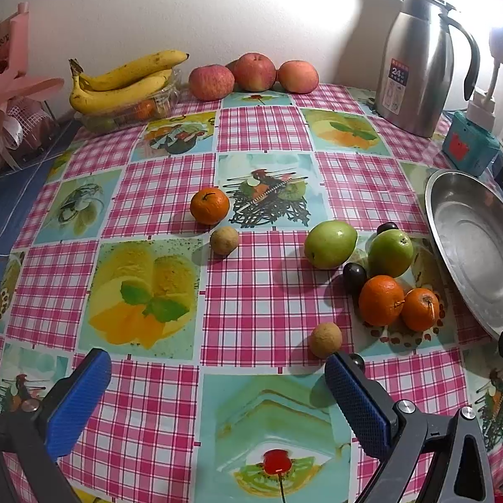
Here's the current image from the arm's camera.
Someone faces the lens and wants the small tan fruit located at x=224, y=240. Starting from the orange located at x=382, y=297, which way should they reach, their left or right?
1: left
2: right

2

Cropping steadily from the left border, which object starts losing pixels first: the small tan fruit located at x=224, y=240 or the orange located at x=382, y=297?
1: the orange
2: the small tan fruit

2

